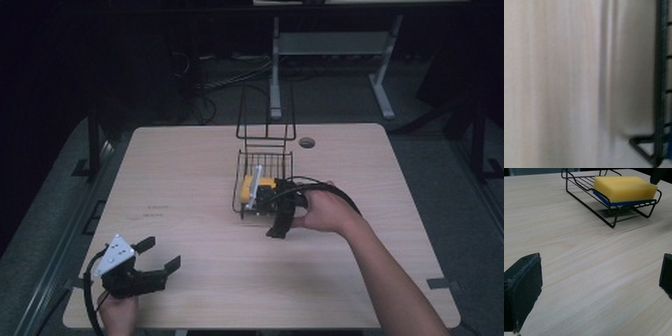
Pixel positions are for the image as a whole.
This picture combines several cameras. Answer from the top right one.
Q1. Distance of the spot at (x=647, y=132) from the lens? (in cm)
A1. approximately 18.6 cm

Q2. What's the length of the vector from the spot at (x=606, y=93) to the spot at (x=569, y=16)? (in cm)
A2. approximately 5.2 cm

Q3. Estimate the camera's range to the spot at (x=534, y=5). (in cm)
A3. approximately 16.1 cm

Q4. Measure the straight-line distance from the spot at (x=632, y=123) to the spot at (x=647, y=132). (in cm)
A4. approximately 1.2 cm

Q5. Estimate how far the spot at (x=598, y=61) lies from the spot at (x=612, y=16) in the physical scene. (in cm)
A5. approximately 2.9 cm

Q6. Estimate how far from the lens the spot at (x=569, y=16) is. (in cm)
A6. approximately 16.6 cm

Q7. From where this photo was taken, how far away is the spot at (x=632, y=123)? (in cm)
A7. approximately 18.2 cm

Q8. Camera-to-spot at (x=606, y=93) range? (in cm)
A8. approximately 17.6 cm

